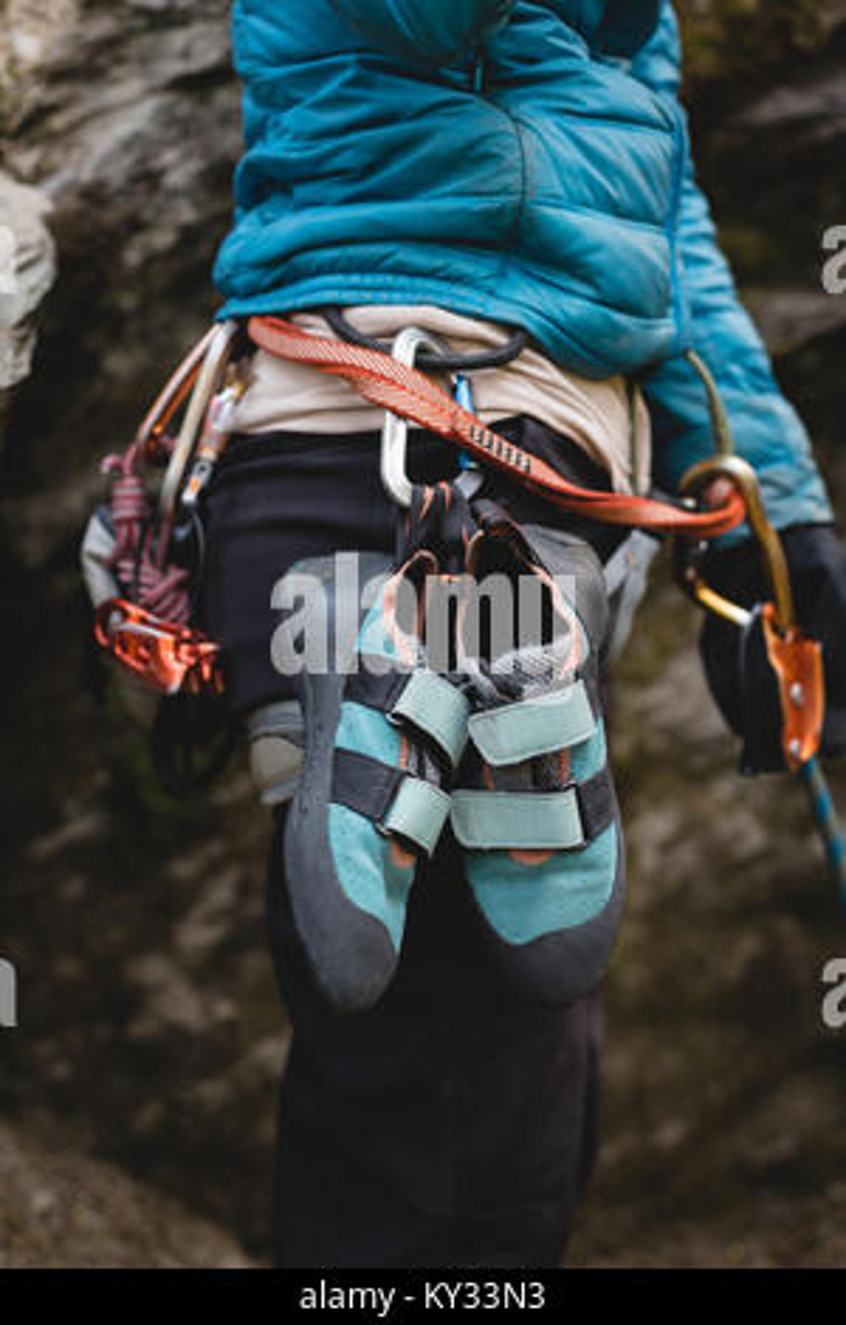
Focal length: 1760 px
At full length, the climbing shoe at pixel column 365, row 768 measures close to 22 cm.
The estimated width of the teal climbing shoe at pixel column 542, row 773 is 8 cm.
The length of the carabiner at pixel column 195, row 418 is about 13 cm.
